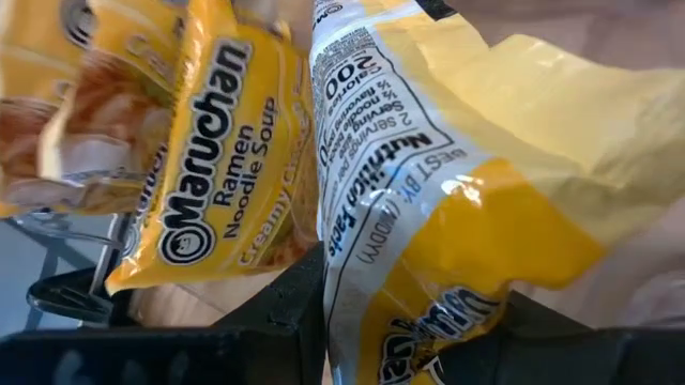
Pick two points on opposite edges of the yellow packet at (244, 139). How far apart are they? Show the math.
Actual size: about 11.7 cm
Endpoints: (203, 279), (276, 34)
Apparent size = sqrt((276 - 203)^2 + (279 - 34)^2) = 256 px
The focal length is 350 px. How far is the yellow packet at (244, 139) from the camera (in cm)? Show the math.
Depth = focal length * actual size / apparent size = 350 * 11.7 / 256 = 16.0 cm
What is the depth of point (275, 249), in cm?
18.4
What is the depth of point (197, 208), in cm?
15.0
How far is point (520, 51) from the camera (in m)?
0.070
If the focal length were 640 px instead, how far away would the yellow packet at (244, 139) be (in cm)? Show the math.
Depth = focal length * actual size / apparent size = 640 * 11.7 / 256 = 29.2 cm
